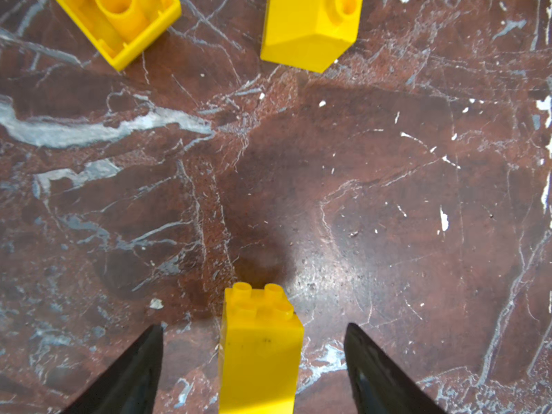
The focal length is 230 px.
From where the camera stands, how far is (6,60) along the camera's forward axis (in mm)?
83

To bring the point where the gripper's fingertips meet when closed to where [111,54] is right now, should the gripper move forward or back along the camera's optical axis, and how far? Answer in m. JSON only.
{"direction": "back", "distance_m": 0.019}

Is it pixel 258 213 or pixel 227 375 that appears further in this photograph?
pixel 258 213

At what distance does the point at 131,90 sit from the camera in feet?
0.316

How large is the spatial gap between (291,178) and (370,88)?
0.194ft

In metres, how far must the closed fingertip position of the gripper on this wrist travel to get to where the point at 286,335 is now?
0.015

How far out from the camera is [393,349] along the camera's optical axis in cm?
15.1

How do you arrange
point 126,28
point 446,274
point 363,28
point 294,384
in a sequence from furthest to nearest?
point 446,274 → point 363,28 → point 294,384 → point 126,28

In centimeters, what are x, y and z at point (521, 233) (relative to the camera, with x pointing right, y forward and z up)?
(15.3, 16.3, -1.5)

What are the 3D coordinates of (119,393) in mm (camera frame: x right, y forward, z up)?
(-45, 62, -50)

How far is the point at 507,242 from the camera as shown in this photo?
0.528 ft

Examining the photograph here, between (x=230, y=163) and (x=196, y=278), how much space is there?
0.057 metres

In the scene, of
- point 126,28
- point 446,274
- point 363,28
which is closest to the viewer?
point 126,28

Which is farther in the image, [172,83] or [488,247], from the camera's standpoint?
[488,247]

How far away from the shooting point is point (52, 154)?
0.091 m

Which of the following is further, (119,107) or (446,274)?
(446,274)

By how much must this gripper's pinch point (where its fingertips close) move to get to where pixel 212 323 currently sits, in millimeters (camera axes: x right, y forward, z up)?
(-23, 26, -7)

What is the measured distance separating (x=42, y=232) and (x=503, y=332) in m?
0.274

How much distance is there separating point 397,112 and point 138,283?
0.156m

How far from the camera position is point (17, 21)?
0.271ft

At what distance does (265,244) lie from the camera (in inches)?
4.77

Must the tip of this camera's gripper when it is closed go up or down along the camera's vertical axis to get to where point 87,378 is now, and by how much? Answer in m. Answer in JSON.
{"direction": "down", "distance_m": 0.030}

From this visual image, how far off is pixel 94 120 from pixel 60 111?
0.045 ft

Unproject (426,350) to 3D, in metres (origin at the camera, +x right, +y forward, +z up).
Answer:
(0.094, 0.157, -0.084)

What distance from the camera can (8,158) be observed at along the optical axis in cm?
8.7

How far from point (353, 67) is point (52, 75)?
0.447 feet

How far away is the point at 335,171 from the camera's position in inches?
4.95
